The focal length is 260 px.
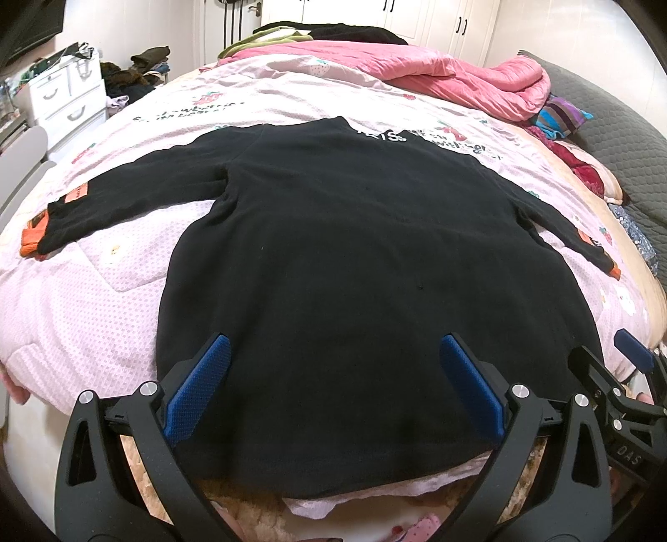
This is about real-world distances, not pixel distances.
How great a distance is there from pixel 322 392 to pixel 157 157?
34.2 cm

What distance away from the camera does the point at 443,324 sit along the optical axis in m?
0.174

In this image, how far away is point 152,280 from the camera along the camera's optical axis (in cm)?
16.7

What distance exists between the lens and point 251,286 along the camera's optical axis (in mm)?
165

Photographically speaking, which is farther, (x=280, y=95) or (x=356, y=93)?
(x=356, y=93)

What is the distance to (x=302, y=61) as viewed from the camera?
55.8cm

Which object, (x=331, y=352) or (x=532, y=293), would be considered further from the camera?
(x=532, y=293)

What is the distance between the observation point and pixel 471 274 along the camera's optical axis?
20.4 cm

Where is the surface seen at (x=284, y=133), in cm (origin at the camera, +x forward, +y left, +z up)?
(32.8, 7.0, 18.9)

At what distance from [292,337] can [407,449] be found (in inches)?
4.00

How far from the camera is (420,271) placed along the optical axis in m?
0.198

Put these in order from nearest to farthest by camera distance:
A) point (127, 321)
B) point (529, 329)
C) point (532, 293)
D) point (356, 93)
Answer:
point (127, 321)
point (529, 329)
point (532, 293)
point (356, 93)

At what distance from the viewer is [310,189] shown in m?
0.251

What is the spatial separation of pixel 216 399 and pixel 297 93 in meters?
0.584

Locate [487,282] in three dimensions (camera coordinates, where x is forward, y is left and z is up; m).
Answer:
(0.202, -0.139, -0.015)

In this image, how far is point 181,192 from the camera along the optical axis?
22.6 cm

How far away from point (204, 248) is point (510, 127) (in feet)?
4.325
